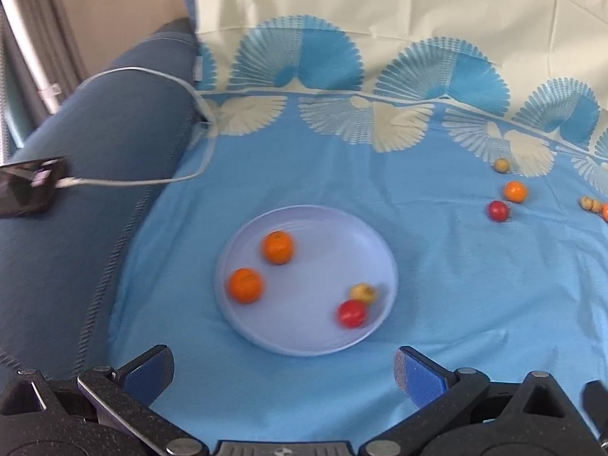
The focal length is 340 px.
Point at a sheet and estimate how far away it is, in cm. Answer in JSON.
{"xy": [432, 281], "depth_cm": 37.6}
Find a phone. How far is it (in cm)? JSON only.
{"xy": [13, 188], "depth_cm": 26.4}
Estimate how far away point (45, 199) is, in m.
0.260
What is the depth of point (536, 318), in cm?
32.9
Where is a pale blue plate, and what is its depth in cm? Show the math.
Location: (309, 341)
Edge pixels: (217, 281), (397, 281)
Span in the image = 397 − 217 = 180 px
Physical span ≈ 19.7 cm
Depth = focal length × physical span ÷ span in the image = 340 × 19.7 ÷ 180 = 37.2 cm
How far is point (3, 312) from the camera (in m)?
0.221
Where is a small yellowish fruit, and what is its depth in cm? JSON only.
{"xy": [364, 293], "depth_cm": 35.0}
